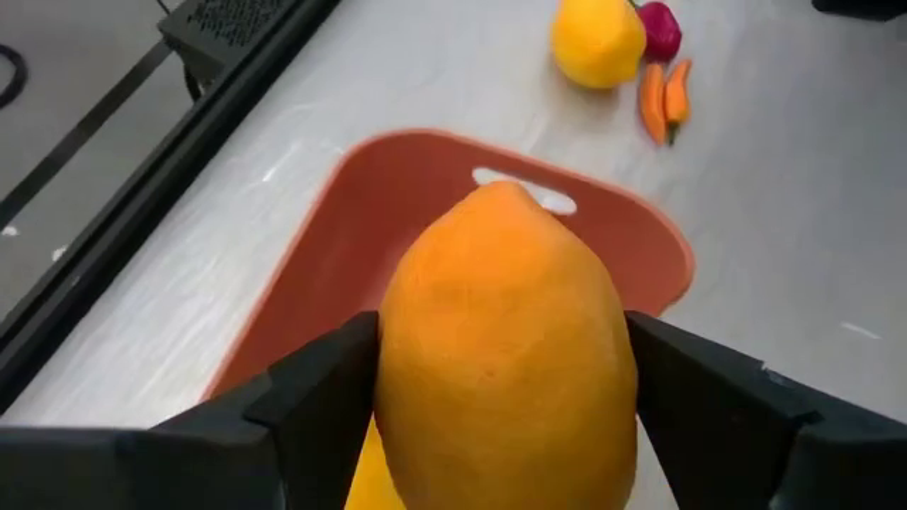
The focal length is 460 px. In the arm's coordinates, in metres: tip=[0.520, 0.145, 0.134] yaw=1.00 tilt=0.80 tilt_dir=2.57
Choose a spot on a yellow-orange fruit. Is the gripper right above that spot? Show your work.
Yellow-orange fruit: at (502, 356)
Where the gripper would land: (499, 340)
Gap right in the image ≈ -0.002 m
Gap up in the image ≈ -0.012 m
Image right, in the arm's axes = (cos(yaw), sin(yaw)) = (cos(1.00), sin(1.00)) = (0.540, 0.841)
Image up, in the arm's axes = (-sin(yaw), cos(yaw)) = (-0.841, 0.540)
Move = gap right · image right + gap up · image up = -0.002 · (0.540, 0.841) + (-0.012) · (-0.841, 0.540) = (0.009, -0.008) m
Target = tip + move = (0.520, 0.145) + (0.009, -0.008) = (0.529, 0.137) m
Distance to move = √(0.009² + (-0.008)²) = 0.012 m
Lined up (within 0.02 m)? 0.012 < 0.02, so yes
